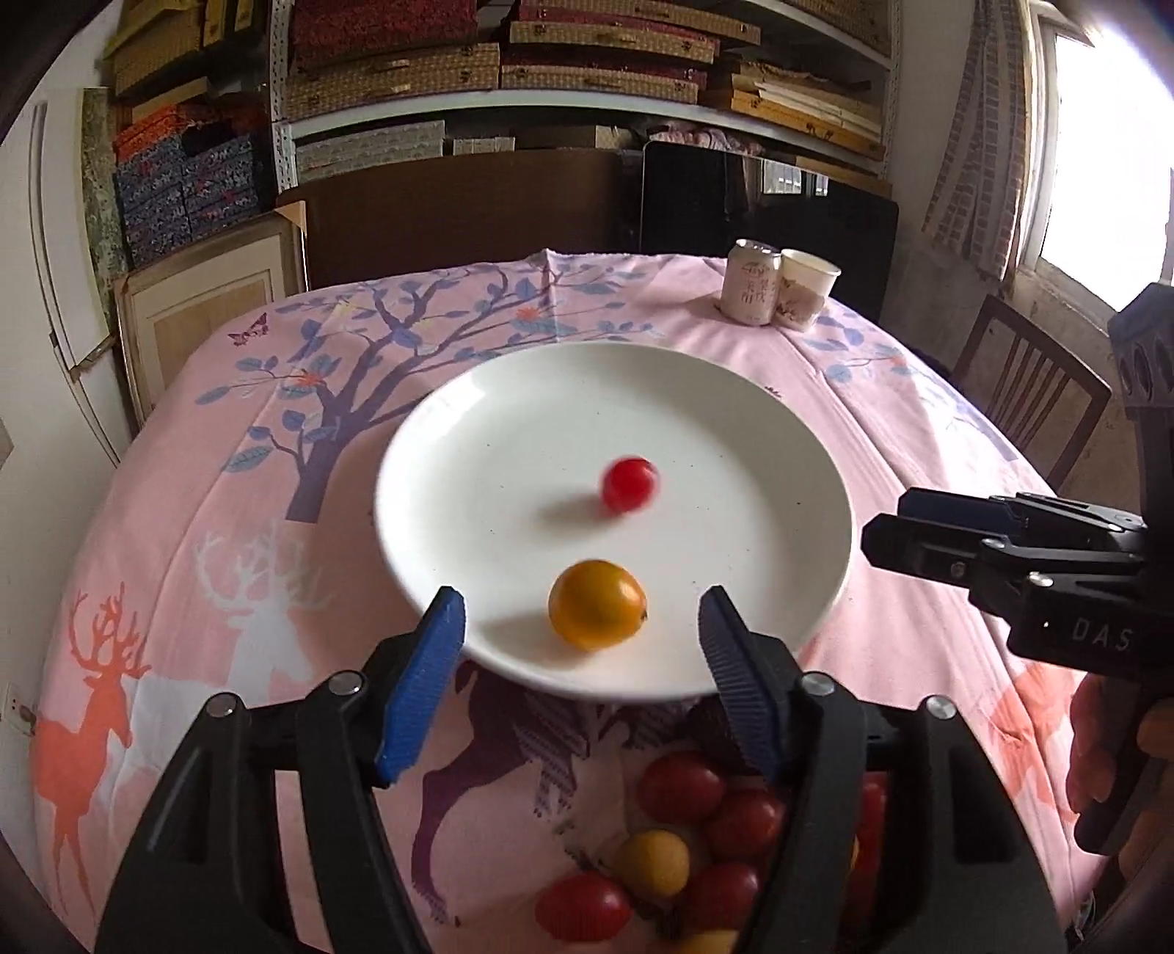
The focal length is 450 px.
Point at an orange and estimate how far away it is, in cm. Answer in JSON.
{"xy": [596, 604], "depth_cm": 16.3}
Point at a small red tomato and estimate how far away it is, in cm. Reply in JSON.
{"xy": [679, 789], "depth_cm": 12.8}
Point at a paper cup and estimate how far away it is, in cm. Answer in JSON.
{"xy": [805, 286], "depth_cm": 42.9}
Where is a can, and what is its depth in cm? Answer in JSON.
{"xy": [752, 263], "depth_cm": 42.0}
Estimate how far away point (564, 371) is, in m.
0.32
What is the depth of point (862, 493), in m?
0.28
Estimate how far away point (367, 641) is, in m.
0.19
